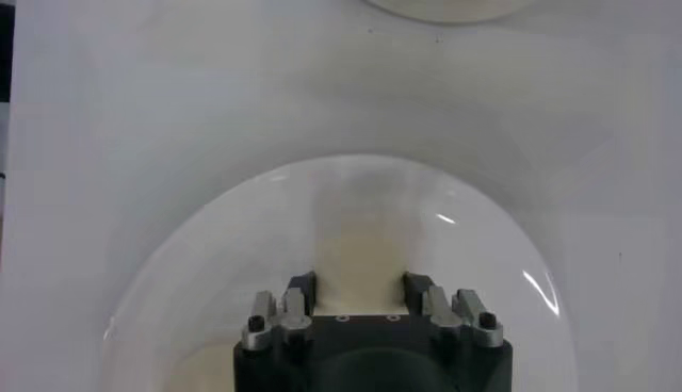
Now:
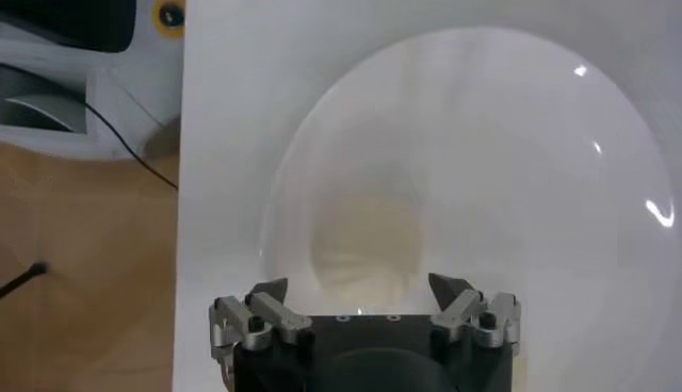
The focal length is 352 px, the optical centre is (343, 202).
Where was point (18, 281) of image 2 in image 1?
out of view
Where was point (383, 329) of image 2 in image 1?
on the gripper
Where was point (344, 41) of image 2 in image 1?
[205, 160]
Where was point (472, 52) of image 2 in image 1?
[344, 179]
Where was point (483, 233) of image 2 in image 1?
hidden
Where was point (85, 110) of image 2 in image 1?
out of view
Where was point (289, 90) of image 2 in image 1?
[138, 219]
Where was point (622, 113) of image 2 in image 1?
[514, 236]
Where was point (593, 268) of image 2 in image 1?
out of view
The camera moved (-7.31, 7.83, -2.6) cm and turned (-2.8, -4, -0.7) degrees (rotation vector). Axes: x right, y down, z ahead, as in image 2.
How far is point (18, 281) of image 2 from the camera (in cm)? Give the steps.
Same point in image 1: out of view, so can't triangulate
Depth by eye ≈ 90.3 cm
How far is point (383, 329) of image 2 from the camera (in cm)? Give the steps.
Same point in image 1: it moves with the camera, so can't triangulate
Depth by eye ≈ 15.6 cm
